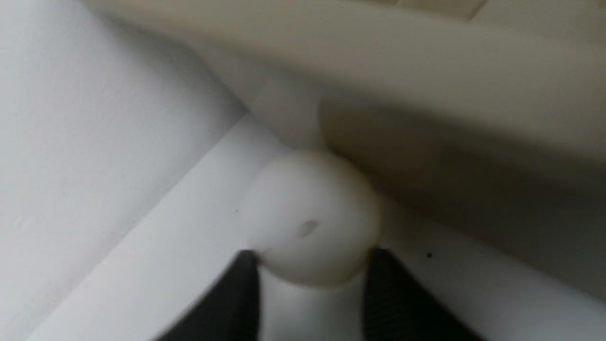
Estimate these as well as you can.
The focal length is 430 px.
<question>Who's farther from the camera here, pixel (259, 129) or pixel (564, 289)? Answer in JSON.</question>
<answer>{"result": "pixel (259, 129)"}</answer>
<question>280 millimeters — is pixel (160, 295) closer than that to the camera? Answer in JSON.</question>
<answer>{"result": true}</answer>
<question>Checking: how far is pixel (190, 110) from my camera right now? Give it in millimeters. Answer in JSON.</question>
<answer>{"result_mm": 179}</answer>
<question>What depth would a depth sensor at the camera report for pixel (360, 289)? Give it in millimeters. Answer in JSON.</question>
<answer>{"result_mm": 131}</answer>
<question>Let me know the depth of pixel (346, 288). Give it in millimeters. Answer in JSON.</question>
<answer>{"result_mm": 133}</answer>
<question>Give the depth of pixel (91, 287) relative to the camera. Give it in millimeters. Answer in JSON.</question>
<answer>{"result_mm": 162}</answer>
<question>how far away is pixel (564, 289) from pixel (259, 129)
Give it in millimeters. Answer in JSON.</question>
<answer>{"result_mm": 130}</answer>
